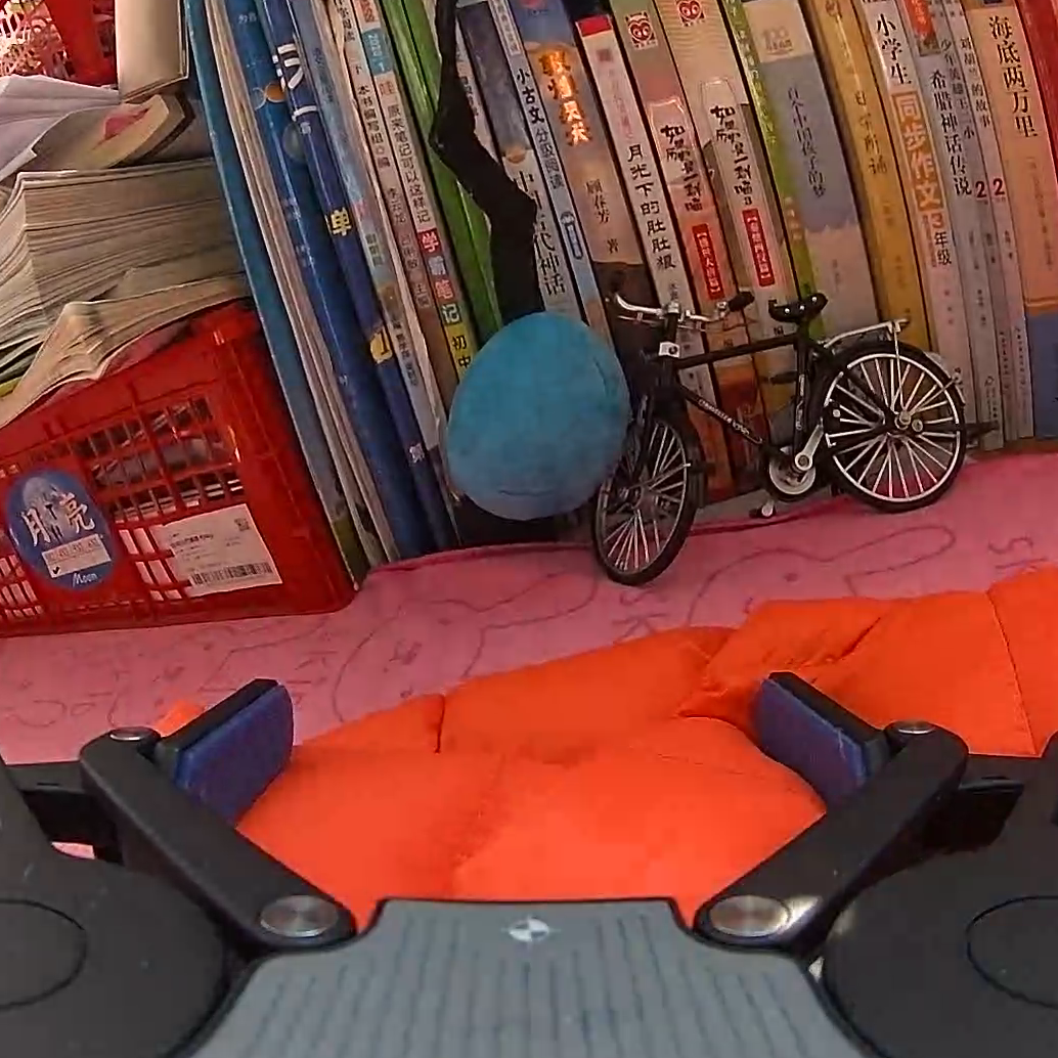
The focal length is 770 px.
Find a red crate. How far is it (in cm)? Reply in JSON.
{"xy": [141, 467], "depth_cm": 33.3}
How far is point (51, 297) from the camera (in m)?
0.24
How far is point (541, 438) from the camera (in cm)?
26.4
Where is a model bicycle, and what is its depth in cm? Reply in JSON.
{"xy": [875, 410], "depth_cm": 27.2}
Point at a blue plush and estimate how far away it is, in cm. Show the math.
Location: (539, 410)
Endpoints: (477, 504), (598, 339)
Apparent size = sqrt((598 - 477)^2 + (504 - 339)^2) = 205 px
Physical size: about 7.4 cm
Depth = focal length * physical size / apparent size = 770 * 7.4 / 205 = 27.8 cm
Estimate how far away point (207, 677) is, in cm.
30.6
